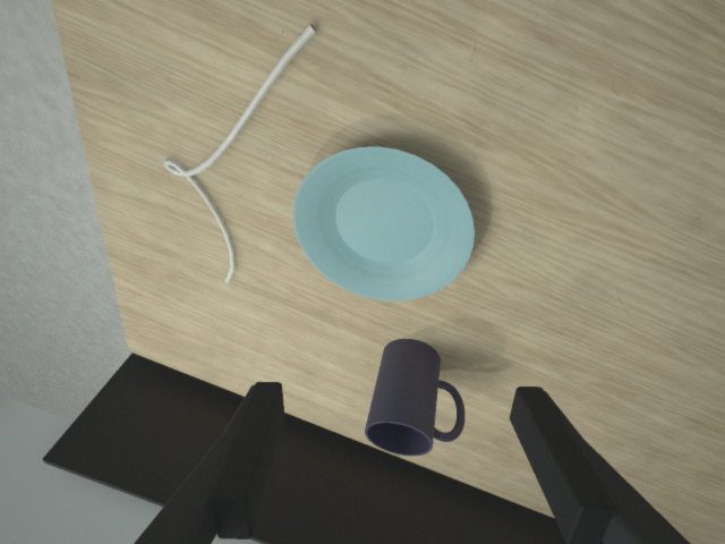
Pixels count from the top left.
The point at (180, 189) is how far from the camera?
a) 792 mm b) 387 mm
b)
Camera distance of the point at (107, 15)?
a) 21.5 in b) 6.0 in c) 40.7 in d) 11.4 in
d)
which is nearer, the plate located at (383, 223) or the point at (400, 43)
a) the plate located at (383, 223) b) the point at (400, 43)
b)
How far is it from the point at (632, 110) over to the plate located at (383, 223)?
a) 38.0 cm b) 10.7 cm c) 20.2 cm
c)
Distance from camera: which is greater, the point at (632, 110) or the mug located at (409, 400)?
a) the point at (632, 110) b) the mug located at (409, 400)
b)
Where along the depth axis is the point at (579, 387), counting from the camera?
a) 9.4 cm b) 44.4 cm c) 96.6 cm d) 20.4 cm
b)
